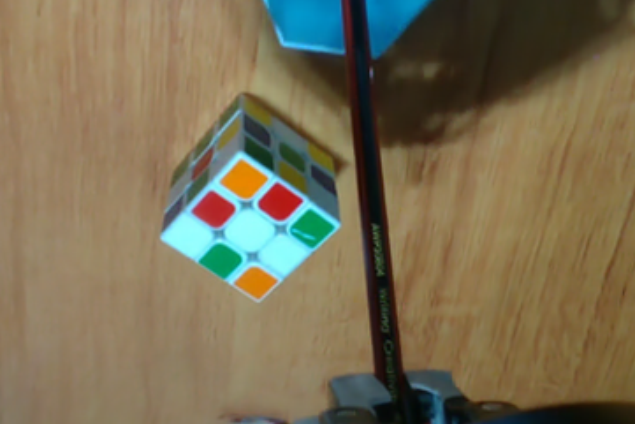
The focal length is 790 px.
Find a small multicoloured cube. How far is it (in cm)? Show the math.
Position in the image: (250, 219)
Edges: (206, 268), (300, 138)
Size in pixels = √((300 − 206)² + (268 − 138)²) = 160 px
Real size ≈ 7.2 cm
Distance = focal length × real size ÷ size in pixels = 790 × 7.2 ÷ 160 = 35.5 cm
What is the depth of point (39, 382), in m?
0.460
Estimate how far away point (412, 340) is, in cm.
43.7
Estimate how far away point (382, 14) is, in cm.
26.6
